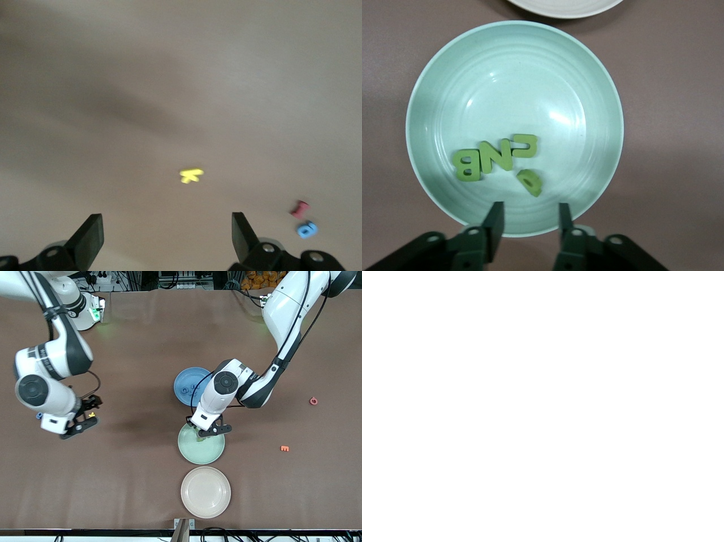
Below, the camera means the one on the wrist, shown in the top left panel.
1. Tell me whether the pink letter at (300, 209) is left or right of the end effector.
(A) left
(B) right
B
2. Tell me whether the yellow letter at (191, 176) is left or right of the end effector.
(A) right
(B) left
A
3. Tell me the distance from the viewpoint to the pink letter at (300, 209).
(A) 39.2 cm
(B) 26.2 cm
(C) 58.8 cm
A
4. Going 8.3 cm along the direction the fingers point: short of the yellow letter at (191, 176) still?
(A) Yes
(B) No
A
